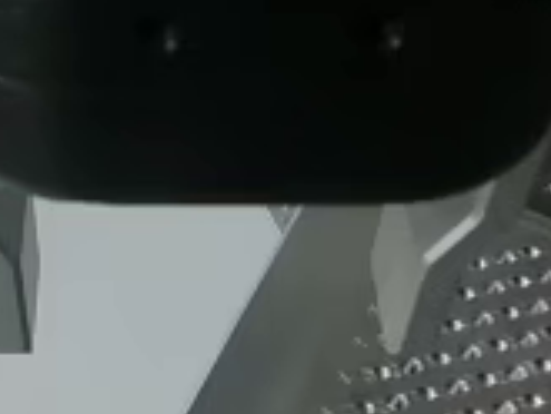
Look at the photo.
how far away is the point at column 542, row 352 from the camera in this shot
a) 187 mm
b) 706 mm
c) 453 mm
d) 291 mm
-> c
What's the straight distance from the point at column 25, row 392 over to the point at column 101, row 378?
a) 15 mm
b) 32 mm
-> b
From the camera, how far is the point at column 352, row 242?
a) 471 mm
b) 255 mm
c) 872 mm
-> a
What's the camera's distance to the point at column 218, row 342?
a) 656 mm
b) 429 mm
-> b
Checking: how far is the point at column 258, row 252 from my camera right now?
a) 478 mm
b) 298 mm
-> a
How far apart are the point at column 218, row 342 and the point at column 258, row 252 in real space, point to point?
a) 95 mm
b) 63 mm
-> b
